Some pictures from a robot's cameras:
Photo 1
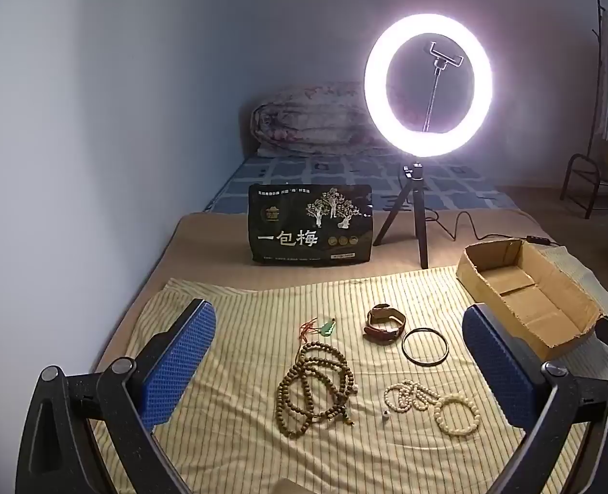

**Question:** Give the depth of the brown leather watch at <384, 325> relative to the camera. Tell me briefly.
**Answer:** Roughly 43.5 cm from the viewpoint.

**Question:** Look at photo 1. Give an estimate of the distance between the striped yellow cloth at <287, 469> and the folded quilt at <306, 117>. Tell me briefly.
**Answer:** About 122.4 cm.

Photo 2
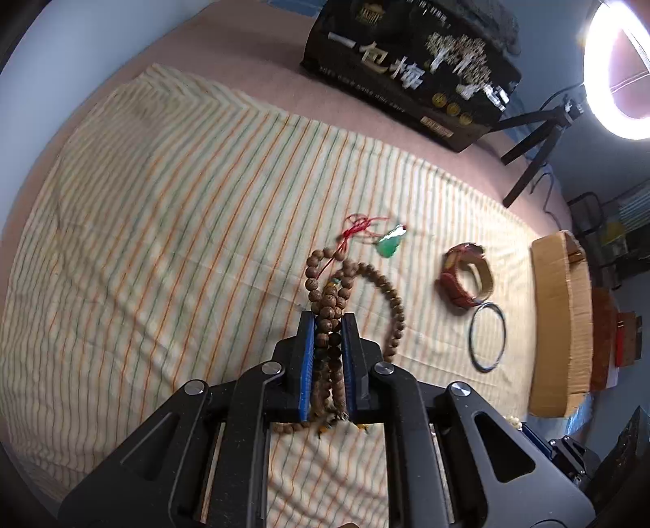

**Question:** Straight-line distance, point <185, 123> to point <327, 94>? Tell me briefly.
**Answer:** About 15.1 cm apart.

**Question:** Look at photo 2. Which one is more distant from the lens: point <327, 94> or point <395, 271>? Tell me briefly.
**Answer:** Looks like point <327, 94>.

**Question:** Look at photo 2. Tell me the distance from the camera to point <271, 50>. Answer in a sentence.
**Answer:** The depth is 22.7 cm.

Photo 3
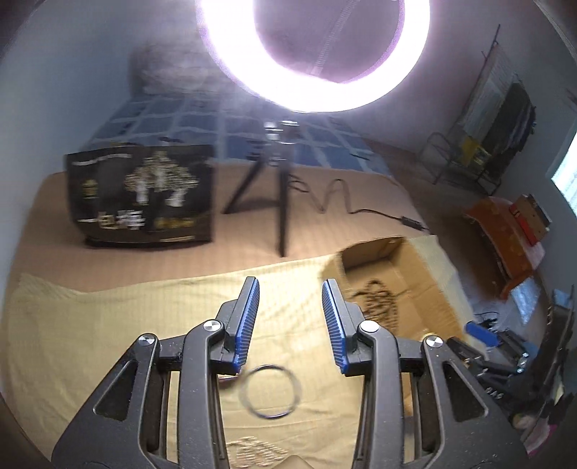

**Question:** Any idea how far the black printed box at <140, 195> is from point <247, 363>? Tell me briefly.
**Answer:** Close to 25.3 cm.

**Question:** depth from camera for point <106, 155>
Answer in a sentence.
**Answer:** It's 20.2 cm away.

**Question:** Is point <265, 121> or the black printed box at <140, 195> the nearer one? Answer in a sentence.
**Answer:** That would be the black printed box at <140, 195>.

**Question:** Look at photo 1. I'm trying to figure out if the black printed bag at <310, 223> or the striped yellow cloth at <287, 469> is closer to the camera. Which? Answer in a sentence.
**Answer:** It looks like the striped yellow cloth is nearer.

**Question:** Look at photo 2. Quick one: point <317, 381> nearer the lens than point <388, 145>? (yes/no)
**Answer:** yes

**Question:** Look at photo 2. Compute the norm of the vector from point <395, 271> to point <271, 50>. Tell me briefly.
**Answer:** Roughly 29.7 cm in a straight line.

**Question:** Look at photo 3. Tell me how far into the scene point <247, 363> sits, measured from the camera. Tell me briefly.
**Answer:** 22.7 cm from the camera.

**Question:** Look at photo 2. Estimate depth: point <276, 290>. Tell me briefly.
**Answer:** Depth: 15.7 cm.

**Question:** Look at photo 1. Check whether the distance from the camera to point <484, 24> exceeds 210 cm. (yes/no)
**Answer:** no

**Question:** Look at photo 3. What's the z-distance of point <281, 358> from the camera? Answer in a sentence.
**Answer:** The depth is 24.1 cm.

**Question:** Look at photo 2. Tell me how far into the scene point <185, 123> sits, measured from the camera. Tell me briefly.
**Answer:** Roughly 16.2 cm from the viewpoint.

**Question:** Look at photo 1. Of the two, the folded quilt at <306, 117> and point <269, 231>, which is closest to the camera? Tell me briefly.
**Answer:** Should be point <269, 231>.

